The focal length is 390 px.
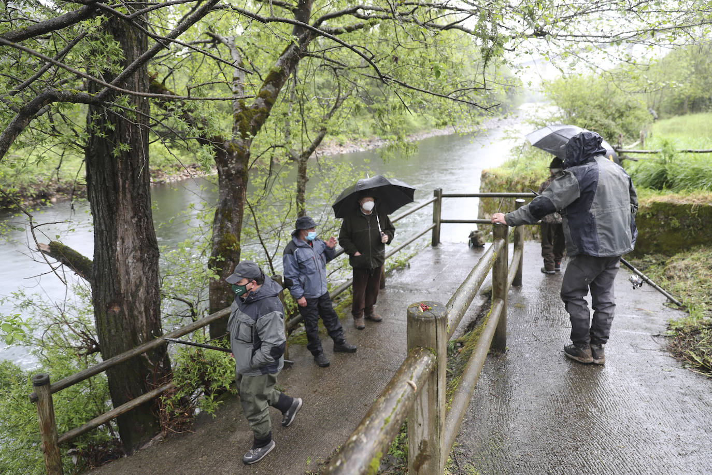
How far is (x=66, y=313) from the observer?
630cm

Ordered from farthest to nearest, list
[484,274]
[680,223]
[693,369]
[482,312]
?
[680,223] → [482,312] → [693,369] → [484,274]

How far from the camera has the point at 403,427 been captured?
259 centimetres

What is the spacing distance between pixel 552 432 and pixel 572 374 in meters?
0.75

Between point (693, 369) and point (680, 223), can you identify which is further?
point (680, 223)

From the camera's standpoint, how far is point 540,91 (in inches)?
279

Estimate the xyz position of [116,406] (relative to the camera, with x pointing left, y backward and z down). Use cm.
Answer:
(216, -353, 153)

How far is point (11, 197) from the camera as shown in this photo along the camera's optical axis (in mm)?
2672

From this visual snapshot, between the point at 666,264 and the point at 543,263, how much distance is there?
4.87ft

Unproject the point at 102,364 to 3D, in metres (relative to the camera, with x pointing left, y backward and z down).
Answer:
(1.93, -2.97, 0.97)

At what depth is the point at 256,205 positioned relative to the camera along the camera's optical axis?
600 cm

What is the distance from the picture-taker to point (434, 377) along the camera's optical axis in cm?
151

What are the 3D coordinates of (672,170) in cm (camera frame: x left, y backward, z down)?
(-528, -652, -112)

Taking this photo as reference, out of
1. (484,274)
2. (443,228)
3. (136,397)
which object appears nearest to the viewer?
(484,274)

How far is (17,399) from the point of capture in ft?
12.1

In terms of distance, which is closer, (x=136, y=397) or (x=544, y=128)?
(x=136, y=397)

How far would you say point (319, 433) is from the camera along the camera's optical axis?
277 cm

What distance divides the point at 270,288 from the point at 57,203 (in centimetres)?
1626

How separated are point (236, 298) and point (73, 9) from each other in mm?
2279

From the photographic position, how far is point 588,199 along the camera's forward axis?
2.77 m

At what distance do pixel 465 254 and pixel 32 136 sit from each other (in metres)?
5.81

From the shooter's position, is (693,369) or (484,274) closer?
(484,274)

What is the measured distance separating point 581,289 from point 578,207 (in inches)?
25.6
